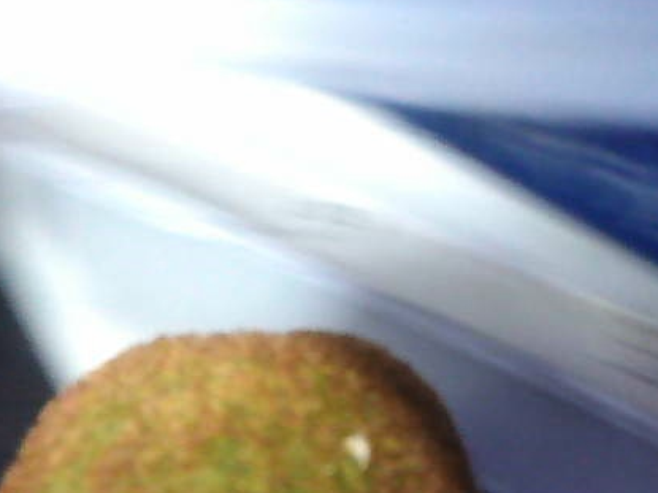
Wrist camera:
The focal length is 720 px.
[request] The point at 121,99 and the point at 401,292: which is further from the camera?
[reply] the point at 121,99
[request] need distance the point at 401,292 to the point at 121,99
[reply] 102 mm
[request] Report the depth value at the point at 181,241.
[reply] 172 mm
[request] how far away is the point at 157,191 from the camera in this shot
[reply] 181 mm
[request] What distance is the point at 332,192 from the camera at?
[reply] 164 mm
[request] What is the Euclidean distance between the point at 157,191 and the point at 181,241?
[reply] 17 mm
